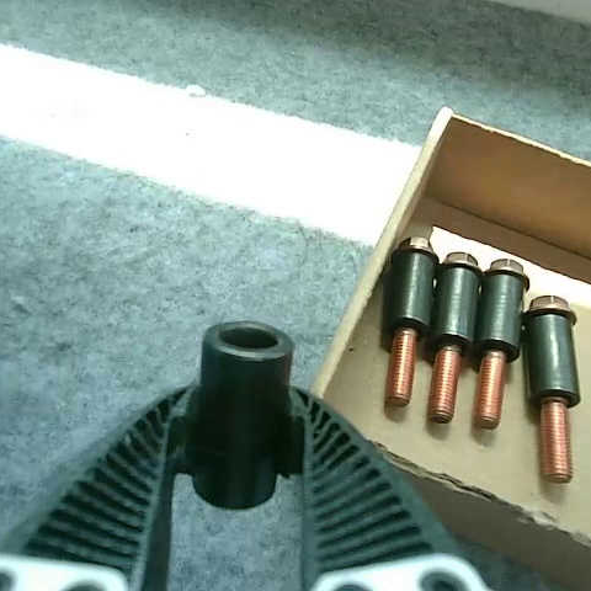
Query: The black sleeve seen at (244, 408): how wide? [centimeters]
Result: Approximately 2.3 cm.
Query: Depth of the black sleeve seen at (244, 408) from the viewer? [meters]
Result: Approximately 0.109 m.
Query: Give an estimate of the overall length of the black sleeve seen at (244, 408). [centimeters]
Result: Approximately 3.9 cm.
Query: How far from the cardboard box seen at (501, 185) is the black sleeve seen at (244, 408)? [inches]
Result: Approximately 7.8 in.
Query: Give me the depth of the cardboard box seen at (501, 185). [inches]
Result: Approximately 10.1 in.
